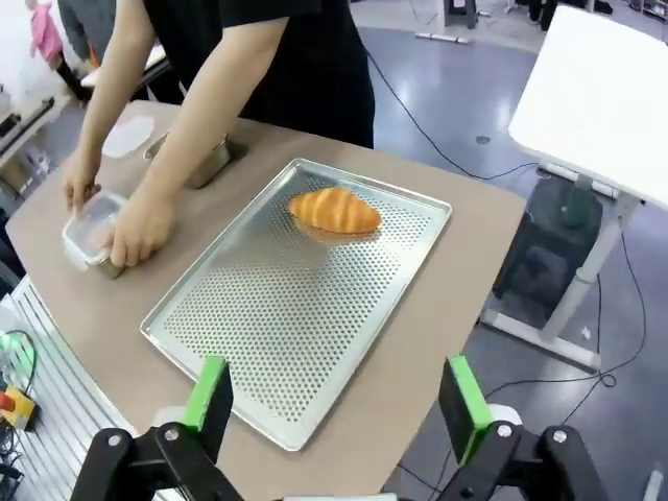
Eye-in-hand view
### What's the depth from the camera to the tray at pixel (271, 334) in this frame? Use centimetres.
48 centimetres

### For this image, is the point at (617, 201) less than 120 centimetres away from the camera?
yes

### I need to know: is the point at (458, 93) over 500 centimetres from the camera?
no

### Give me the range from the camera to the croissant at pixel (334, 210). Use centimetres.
54 centimetres

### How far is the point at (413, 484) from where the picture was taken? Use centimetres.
109 centimetres

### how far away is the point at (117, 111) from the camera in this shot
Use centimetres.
65 centimetres

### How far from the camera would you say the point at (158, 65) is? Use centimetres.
140 centimetres

